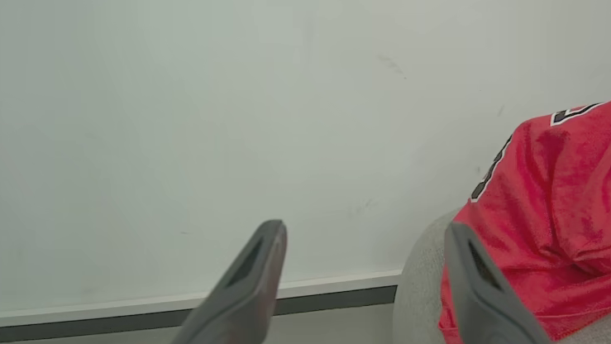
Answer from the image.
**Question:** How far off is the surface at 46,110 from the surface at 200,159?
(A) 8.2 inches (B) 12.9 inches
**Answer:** A

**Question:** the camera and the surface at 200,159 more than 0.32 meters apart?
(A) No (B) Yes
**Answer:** B

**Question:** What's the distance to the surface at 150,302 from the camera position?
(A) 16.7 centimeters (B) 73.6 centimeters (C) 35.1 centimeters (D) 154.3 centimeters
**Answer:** B

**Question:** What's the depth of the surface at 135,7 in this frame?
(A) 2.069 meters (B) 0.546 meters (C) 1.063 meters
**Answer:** B

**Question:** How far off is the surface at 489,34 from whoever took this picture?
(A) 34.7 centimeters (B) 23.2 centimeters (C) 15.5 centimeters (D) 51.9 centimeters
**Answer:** D

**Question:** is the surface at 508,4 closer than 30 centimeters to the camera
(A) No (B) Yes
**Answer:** A

